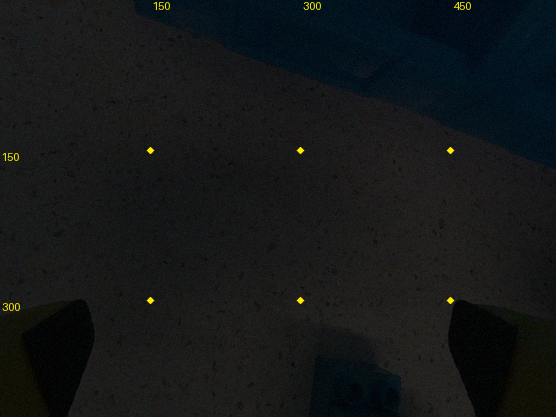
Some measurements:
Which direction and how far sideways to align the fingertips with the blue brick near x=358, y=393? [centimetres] right: 3.5 cm
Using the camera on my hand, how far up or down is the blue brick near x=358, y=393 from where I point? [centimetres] down: 6.9 cm
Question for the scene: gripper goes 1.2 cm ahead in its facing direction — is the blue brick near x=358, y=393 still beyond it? yes
